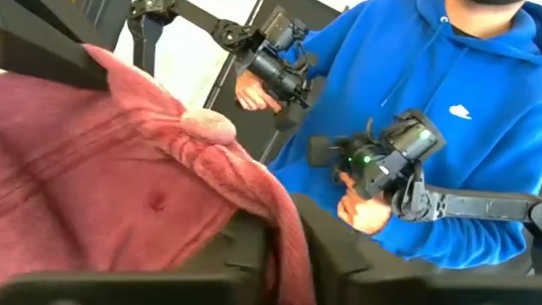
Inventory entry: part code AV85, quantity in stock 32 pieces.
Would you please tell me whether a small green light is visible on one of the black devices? Yes, it is.
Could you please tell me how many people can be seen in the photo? One person
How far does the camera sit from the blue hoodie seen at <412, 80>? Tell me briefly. Looking through the camera, the blue hoodie seen at <412, 80> is about 59.9 centimeters away.
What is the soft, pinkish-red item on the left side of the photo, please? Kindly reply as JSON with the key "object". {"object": "cloth"}
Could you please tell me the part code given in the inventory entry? The part code is AV85.
